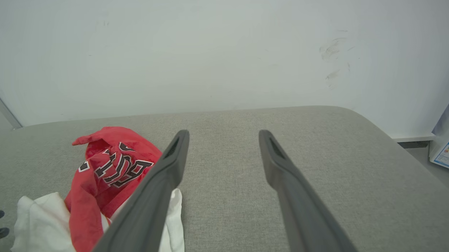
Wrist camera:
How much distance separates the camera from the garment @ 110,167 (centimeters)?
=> 24.7
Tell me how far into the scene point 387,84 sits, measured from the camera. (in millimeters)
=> 636
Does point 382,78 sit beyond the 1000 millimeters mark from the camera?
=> Nope.
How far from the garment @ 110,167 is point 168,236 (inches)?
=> 5.0
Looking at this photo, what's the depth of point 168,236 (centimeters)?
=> 21.8
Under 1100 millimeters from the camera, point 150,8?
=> Yep.
